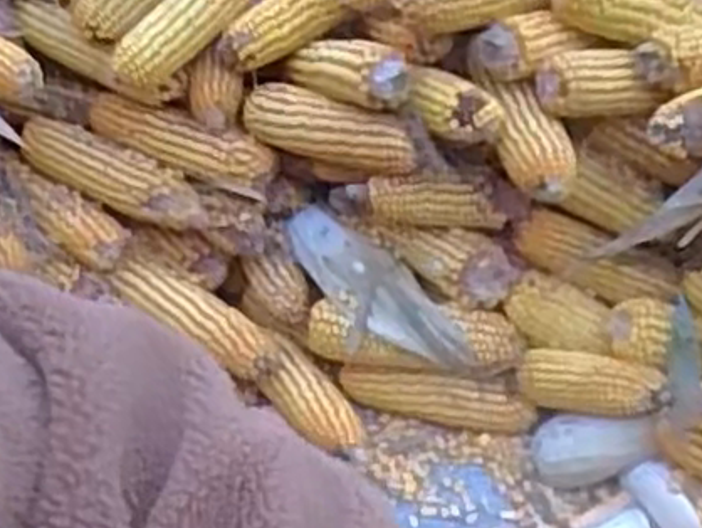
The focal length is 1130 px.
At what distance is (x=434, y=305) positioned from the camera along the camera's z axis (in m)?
0.89

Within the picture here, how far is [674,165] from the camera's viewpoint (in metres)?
0.85

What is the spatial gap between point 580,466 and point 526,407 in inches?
2.30

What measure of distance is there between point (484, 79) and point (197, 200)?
0.25 metres

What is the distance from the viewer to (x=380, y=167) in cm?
83.9

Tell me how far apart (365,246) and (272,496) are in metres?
0.58

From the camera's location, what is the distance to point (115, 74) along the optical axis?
0.87m

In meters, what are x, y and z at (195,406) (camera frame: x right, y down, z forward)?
(-0.046, 0.041, 0.335)

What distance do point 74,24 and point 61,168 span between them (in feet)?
0.40

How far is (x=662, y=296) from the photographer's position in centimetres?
88.7

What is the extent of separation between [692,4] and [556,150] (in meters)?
0.14

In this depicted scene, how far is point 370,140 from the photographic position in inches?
32.75

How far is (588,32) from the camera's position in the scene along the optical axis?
799 millimetres

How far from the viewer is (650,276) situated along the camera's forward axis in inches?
35.04

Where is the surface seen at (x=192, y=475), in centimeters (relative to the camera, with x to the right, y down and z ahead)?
(-4.5, 5.8, 31.8)

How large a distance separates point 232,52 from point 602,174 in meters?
0.29

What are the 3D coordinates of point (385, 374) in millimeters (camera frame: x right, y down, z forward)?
(26, 85, 903)

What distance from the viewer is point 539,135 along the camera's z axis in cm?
79.5
